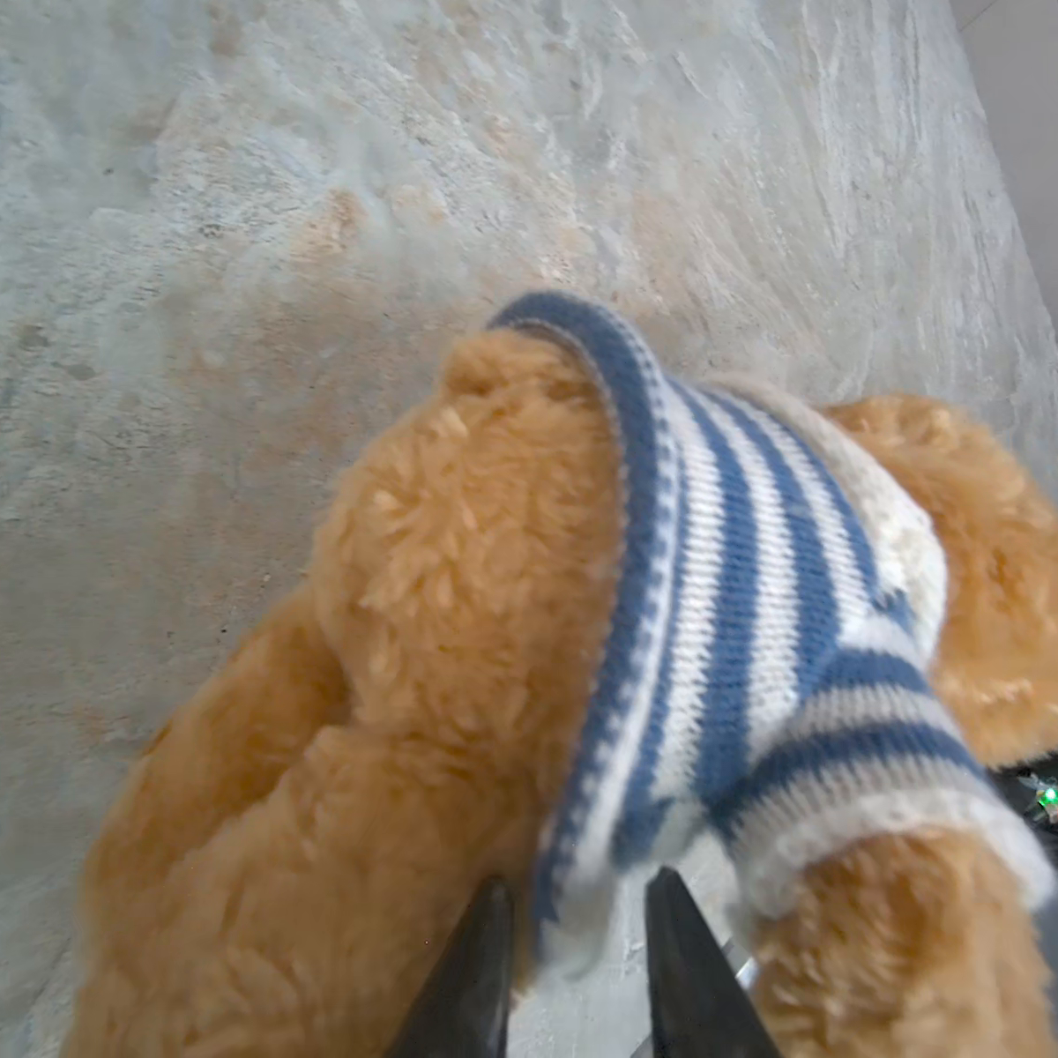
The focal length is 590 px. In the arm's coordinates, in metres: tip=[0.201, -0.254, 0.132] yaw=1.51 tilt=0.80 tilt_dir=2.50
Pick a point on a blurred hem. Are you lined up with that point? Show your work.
Blurred hem: pixel (586, 880)
Where the gripper would land if lowered vertically: (572, 905)
Offset right in the picture ≈ -0.008 m (as if seen from straight overhead; perspective puts the point's pixel right of the landing spot)
Offset up in the picture ≈ 0.009 m
Picture right, in the arm's axes = (cos(yaw), sin(yaw)) = (cos(1.51), sin(1.51)) = (0.061, 0.998)
Picture up, in the arm's axes = (-sin(yaw), cos(yaw)) = (-0.998, 0.061)
Move = offset right × picture right + offset up × picture up = -0.008 × (0.061, 0.998) + 0.009 × (-0.998, 0.061) = (-0.009, -0.007) m
New position = tip + move = (0.201, -0.254) + (-0.009, -0.007) = (0.192, -0.261) m
Distance to move = √((-0.009)² + (-0.007)²) = 0.011 m
Lined up (within 0.02 m)? 0.011 < 0.02, so yes
